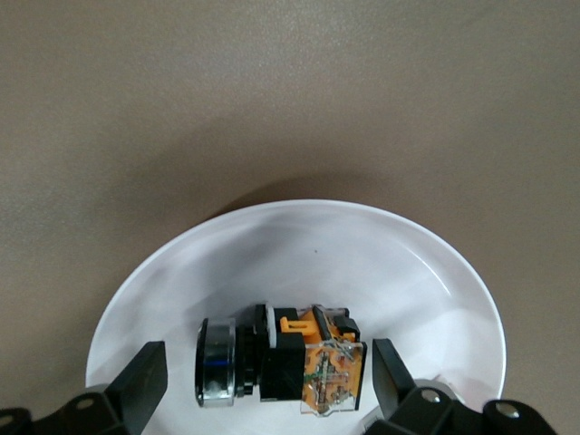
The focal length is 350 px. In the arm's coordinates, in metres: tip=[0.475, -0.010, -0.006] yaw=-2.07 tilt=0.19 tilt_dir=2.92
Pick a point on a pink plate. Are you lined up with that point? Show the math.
Pink plate: at (299, 254)
Going straight down, the gripper lands at: (268, 346)
Offset right in the picture ≈ 0.014 m
Offset up in the picture ≈ 0.047 m
Picture right, in the arm's axes = (cos(yaw), sin(yaw)) = (cos(-2.07), sin(-2.07)) = (-0.479, -0.878)
Picture up, in the arm's axes = (-sin(yaw), cos(yaw)) = (0.878, -0.479)
Move = offset right × picture right + offset up × picture up = 0.014 × (-0.479, -0.878) + 0.047 × (0.878, -0.479) = (0.035, -0.035) m
Target = tip + move = (0.475, -0.010) + (0.035, -0.035) = (0.510, -0.045) m
Distance to move = √(0.035² + (-0.035)²) = 0.049 m
Lined up (within 0.02 m)? 0.049 ≥ 0.02, so no
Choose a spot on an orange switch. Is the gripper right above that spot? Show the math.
Orange switch: at (290, 362)
Going straight down, the gripper lands at: (268, 346)
Offset right in the picture ≈ 0.009 m
Offset up in the picture ≈ 0.011 m (measured parallel to the ground, though from here the point appears below the landing spot)
Picture right, in the arm's axes = (cos(yaw), sin(yaw)) = (cos(-2.07), sin(-2.07)) = (-0.479, -0.878)
Picture up, in the arm's axes = (-sin(yaw), cos(yaw)) = (0.878, -0.479)
Move = offset right × picture right + offset up × picture up = 0.009 × (-0.479, -0.878) + 0.011 × (0.878, -0.479) = (0.005, -0.013) m
Target = tip + move = (0.475, -0.010) + (0.005, -0.013) = (0.480, -0.023) m
Distance to move = √(0.005² + (-0.013)²) = 0.014 m
Lined up (within 0.02 m)? 0.014 < 0.02, so yes
